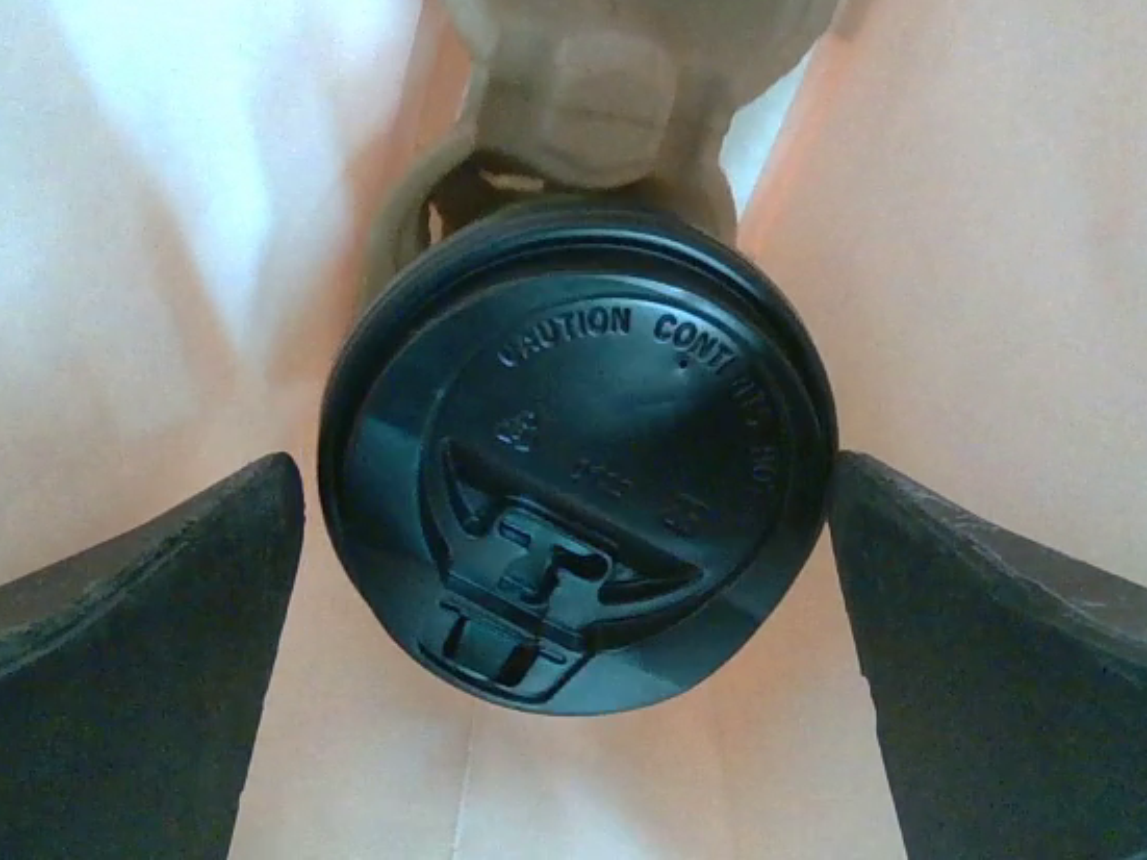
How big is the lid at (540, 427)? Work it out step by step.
Physical size ≈ 8.1 cm
Edges: (380, 299), (767, 608)
Apparent size = sqrt((767 - 380)^2 + (608 - 299)^2) = 495 px
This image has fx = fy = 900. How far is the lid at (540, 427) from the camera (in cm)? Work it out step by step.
Distance from the camera = focal length * physical size / apparent size = 900 * 8.1 / 495 = 14.7 cm
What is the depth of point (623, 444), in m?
0.139
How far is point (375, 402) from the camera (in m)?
0.135
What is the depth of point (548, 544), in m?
0.145
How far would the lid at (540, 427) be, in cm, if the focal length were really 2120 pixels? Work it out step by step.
Distance from the camera = focal length * physical size / apparent size = 2120 * 8.1 / 495 = 34.7 cm
